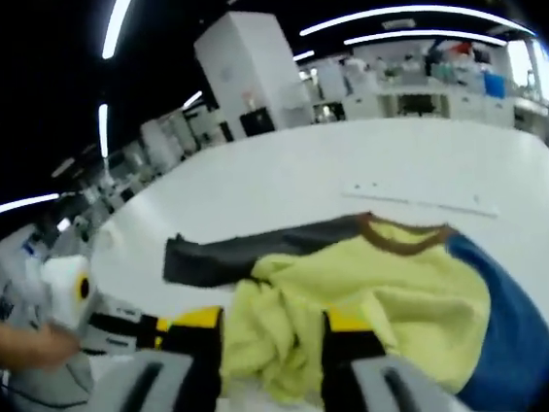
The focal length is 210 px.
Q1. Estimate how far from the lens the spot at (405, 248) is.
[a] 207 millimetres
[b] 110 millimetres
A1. a

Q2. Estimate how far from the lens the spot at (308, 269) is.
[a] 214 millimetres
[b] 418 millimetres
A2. a

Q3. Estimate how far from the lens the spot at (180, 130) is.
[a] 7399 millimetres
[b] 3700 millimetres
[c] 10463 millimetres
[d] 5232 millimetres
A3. d

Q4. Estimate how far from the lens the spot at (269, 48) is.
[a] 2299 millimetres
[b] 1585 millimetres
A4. a

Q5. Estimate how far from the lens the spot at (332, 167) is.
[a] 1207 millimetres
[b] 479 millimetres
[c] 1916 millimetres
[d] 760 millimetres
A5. b

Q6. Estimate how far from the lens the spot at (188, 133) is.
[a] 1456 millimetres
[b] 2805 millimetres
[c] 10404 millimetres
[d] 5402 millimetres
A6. d

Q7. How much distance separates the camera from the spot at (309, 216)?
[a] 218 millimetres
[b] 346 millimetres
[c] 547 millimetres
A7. b

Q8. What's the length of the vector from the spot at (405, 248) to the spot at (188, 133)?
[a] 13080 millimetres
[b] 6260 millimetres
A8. b

